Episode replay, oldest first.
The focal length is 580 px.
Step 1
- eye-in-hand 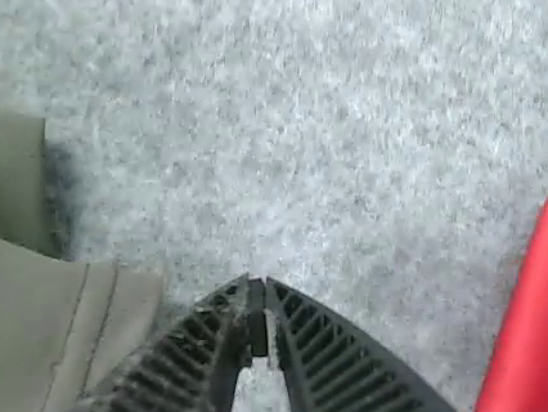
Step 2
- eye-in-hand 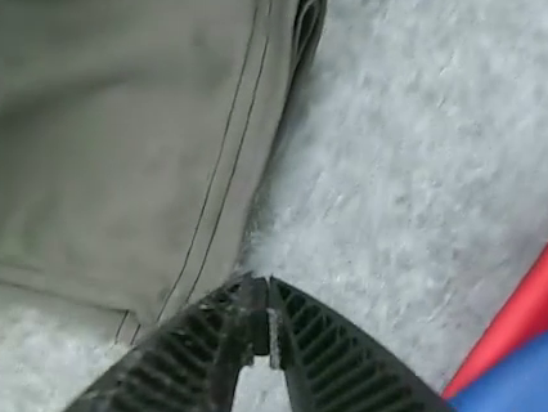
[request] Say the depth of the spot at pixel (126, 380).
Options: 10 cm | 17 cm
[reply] 10 cm
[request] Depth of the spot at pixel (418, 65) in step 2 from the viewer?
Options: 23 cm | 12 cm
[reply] 23 cm
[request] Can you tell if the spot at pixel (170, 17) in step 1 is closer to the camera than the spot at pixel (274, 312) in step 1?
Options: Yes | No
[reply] No
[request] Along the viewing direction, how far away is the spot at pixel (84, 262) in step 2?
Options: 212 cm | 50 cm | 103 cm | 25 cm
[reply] 25 cm
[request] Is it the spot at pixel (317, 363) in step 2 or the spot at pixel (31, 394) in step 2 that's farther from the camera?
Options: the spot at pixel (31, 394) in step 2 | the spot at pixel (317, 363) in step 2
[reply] the spot at pixel (31, 394) in step 2
